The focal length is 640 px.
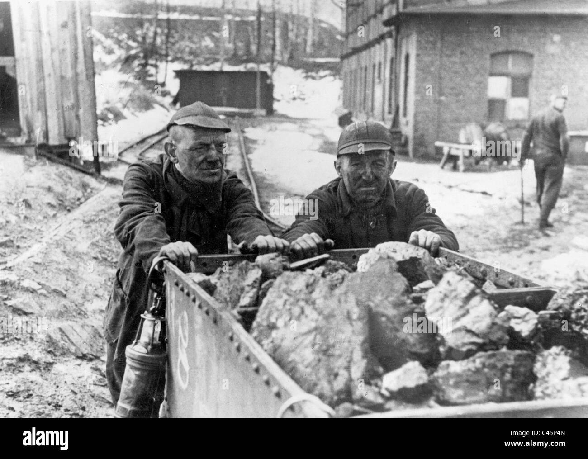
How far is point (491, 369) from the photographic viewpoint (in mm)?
1518

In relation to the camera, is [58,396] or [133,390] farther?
[58,396]

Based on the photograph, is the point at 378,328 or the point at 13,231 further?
the point at 13,231

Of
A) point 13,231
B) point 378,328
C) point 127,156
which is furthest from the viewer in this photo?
point 127,156

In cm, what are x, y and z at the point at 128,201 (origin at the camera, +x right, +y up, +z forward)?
(-76, 13, 292)

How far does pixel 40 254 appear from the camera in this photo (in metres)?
5.29

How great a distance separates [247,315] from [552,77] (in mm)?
8438

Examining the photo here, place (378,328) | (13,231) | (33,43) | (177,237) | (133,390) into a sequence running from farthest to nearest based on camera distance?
(33,43) > (13,231) > (177,237) > (133,390) > (378,328)

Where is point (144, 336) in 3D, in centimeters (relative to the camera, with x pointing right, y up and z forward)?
(-57, -41, 245)

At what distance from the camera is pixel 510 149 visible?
9.32 m

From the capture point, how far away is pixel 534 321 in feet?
5.94

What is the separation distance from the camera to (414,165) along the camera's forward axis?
8406 millimetres

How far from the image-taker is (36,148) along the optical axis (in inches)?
285

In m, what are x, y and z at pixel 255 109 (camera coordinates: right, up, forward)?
(-0.68, 2.13, 11.31)

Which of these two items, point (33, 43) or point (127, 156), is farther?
point (127, 156)

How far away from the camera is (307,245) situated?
8.84 feet

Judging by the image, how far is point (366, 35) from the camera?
33.8 feet

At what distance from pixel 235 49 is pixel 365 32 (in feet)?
11.3

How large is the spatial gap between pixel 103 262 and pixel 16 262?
94 cm

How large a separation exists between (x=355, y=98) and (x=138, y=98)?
3852 mm

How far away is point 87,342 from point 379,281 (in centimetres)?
314

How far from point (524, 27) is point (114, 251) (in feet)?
21.8

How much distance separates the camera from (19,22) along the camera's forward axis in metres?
6.99
